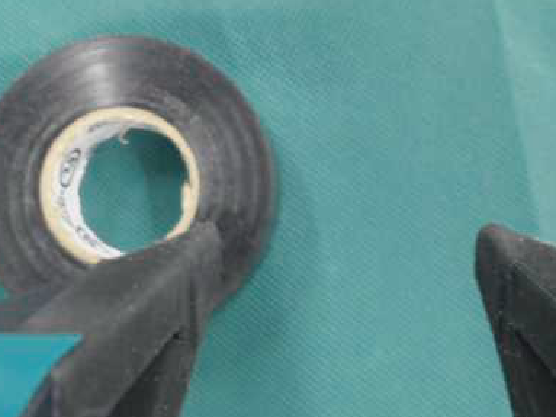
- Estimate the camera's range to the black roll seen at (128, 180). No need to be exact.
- approximately 231mm
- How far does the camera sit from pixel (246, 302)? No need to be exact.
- approximately 227mm
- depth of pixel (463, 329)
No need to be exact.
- approximately 221mm
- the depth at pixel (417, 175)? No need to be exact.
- approximately 225mm
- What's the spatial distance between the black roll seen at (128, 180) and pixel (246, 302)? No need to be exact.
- approximately 42mm
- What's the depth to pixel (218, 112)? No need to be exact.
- approximately 211mm
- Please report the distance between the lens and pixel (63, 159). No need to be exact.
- approximately 217mm
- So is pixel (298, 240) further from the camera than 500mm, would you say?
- no
